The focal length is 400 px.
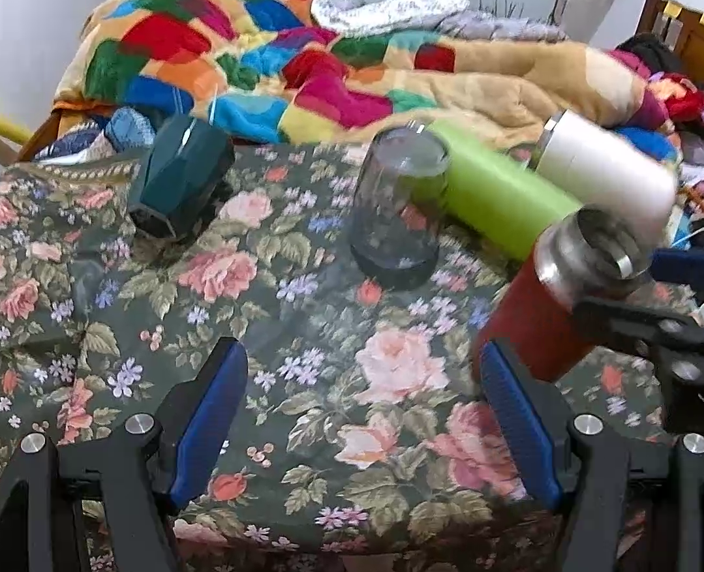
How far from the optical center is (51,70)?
113.9 centimetres

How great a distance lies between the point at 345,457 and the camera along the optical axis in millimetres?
214

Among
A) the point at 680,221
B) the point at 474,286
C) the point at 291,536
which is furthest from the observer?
the point at 680,221

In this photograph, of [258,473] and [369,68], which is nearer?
[258,473]

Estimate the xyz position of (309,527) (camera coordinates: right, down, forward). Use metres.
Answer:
(-0.024, 0.133, 0.190)

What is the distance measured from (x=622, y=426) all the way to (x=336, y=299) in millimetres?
225

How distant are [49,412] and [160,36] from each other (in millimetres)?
640

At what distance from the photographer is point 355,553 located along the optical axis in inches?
7.82

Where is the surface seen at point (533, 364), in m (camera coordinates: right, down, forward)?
(0.091, 0.042, 0.186)

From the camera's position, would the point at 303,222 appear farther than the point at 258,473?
Yes

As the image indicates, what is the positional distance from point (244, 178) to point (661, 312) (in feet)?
1.09

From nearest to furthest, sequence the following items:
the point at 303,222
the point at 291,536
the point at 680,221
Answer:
the point at 291,536, the point at 303,222, the point at 680,221

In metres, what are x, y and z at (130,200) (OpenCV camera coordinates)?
(-0.166, -0.059, 0.262)

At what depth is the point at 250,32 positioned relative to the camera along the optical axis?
763mm

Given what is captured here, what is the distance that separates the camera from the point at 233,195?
13.10 inches

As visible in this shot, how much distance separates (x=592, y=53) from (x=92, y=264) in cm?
87.6

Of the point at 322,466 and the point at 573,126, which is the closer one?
the point at 322,466

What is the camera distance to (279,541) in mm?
187

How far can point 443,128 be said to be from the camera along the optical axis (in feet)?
0.99

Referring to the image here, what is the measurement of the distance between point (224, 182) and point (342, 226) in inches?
4.80

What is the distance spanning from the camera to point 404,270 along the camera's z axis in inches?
11.56

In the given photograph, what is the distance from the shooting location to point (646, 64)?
0.96 metres

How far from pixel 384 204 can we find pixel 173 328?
166 millimetres
